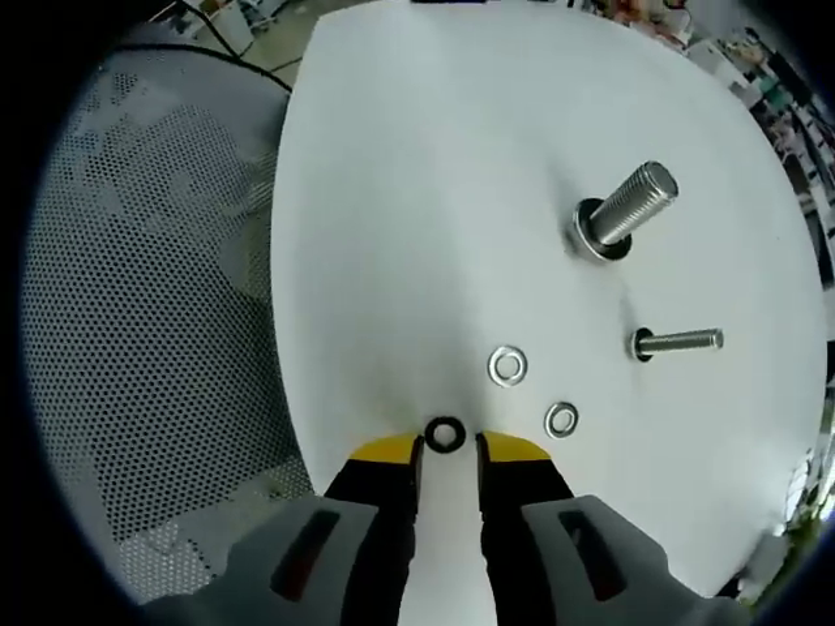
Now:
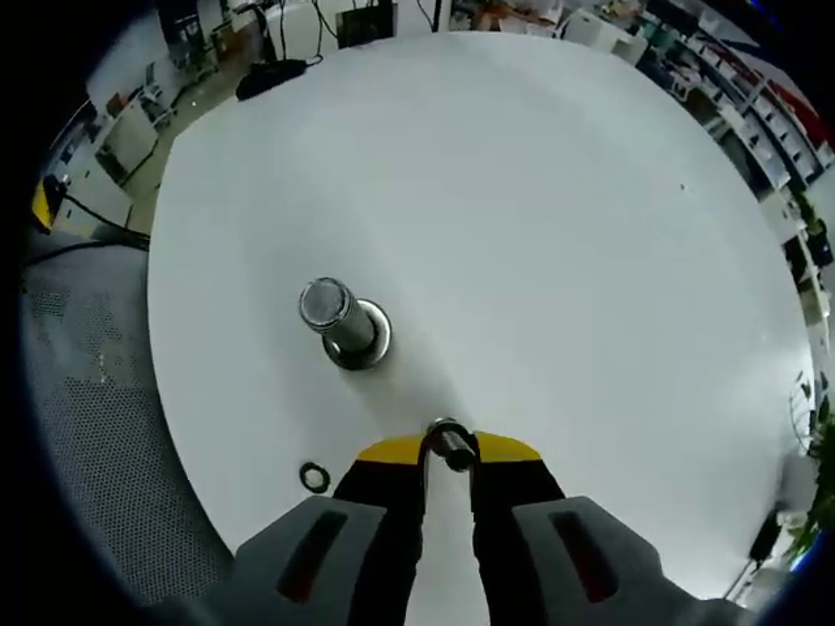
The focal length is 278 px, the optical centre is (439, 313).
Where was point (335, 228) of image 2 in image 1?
[563, 139]
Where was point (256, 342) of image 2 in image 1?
[471, 200]
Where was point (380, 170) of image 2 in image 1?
[594, 114]
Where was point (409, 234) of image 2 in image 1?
[623, 174]
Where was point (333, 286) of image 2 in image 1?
[665, 174]
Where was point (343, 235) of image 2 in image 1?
[571, 148]
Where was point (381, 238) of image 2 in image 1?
[603, 166]
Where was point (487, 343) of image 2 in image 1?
[669, 285]
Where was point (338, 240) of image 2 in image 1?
[567, 150]
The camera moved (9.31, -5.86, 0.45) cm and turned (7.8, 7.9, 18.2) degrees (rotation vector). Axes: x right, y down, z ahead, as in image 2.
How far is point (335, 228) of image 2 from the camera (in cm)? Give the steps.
In image 1: (563, 139)
Lens distortion: too large to triangulate
Depth: about 16.7 cm
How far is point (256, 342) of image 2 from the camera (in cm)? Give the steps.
In image 1: (471, 200)
Lens distortion: too large to triangulate
Depth: about 14.2 cm
